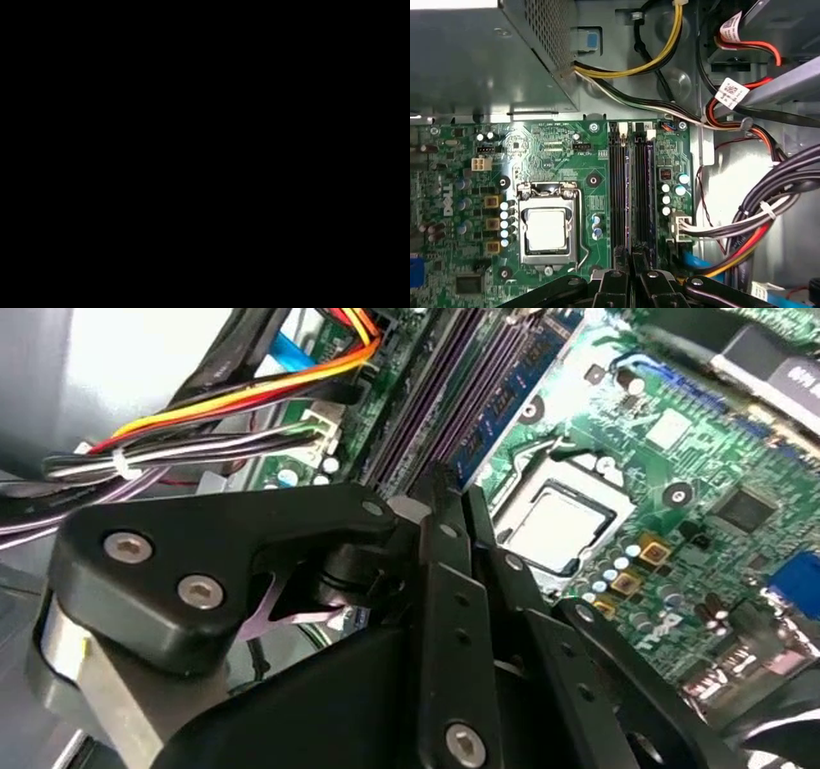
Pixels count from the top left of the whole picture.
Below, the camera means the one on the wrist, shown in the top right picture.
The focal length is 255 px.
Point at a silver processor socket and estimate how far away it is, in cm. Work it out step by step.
Pixel: (546, 227)
Opposite edges: (549, 182), (549, 264)
Size in the image = 264 - 182 = 82 px
Physical size ~ 6.6 cm
Depth = focal length * physical size / size in the image = 255 * 6.6 / 82 = 20.5 cm
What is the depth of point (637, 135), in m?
0.203
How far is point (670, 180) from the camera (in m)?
0.204
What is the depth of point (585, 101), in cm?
22.1
